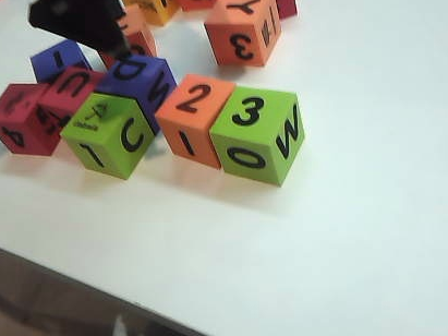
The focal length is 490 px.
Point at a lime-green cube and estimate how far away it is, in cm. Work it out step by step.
Position in the image: (257, 133)
Endpoints: (246, 177), (267, 89)
Size in the image = √((267 − 246)² + (177 − 89)²) = 90 px
Real size ≈ 6.9 cm
Depth = focal length × real size / size in the image = 490 × 6.9 / 90 = 37.6 cm
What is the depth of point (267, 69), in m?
0.46
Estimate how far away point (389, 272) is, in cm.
30.7
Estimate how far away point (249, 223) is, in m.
0.36
